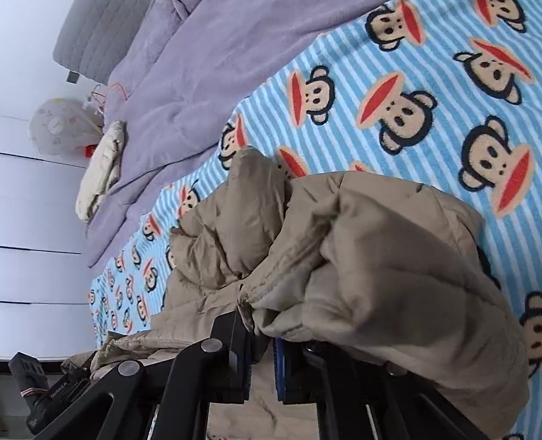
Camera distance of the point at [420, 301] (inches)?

3.1

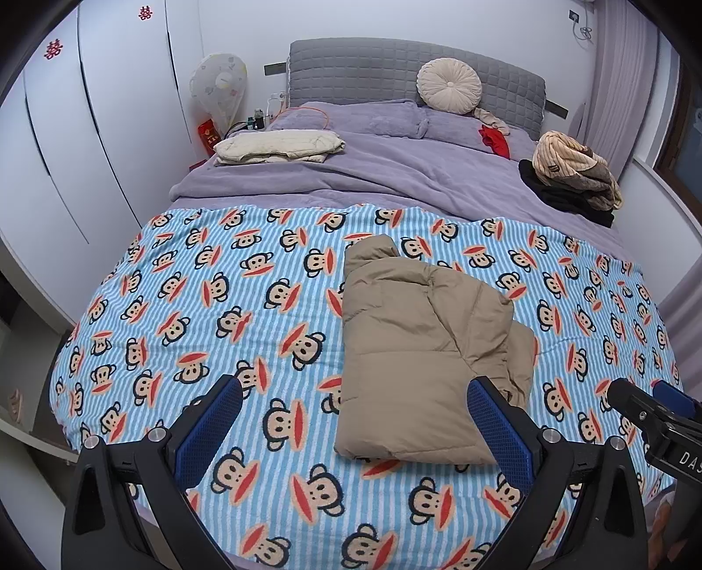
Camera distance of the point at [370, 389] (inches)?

12.4

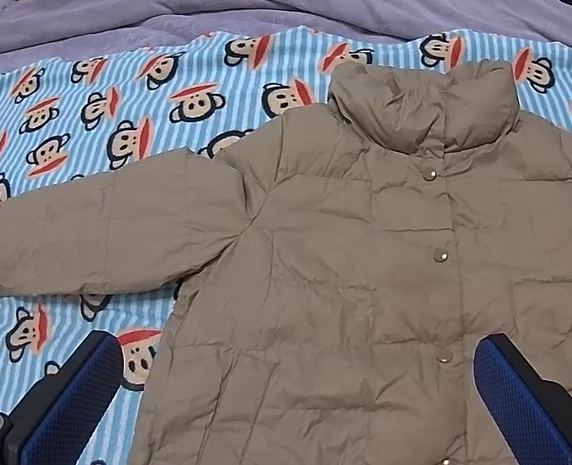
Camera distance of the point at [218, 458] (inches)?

12.8

